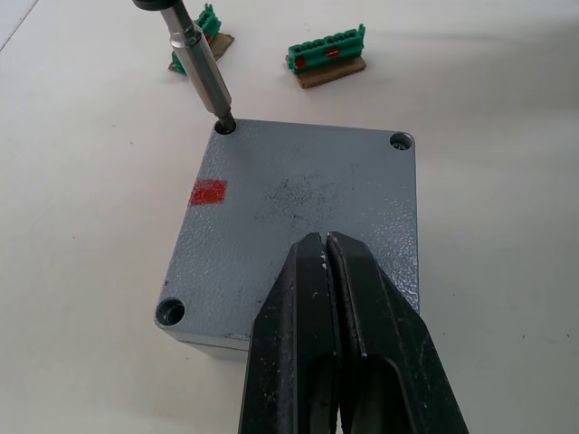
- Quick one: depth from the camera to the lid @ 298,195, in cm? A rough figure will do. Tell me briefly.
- That's 10 cm.
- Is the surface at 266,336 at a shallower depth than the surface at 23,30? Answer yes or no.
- Yes.
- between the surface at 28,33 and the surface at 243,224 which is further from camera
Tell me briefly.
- The surface at 28,33 is farther.
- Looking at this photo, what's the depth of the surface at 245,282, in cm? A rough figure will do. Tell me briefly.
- About 9 cm.
